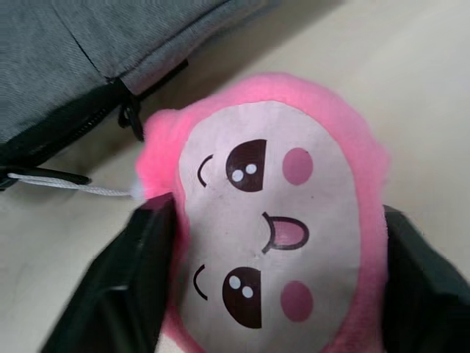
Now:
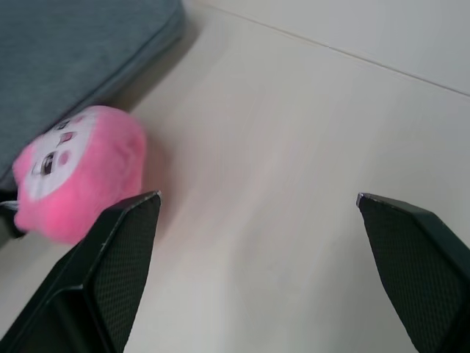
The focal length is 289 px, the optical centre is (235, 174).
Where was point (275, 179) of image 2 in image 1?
out of view
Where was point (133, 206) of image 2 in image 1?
on the gripper
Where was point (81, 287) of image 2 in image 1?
on the gripper
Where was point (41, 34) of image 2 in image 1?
out of view
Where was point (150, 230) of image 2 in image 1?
on the gripper
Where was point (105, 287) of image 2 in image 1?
on the gripper
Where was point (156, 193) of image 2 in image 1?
on the gripper
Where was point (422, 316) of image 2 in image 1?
on the gripper
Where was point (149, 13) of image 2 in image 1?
out of view
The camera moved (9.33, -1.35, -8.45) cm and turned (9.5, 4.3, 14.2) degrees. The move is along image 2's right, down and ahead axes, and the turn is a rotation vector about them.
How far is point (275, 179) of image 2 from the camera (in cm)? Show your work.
In image 1: out of view, so can't triangulate
Depth ≈ 17.6 cm
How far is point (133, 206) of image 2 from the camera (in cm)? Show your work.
In image 1: it moves with the camera, so can't triangulate
Depth ≈ 7.9 cm
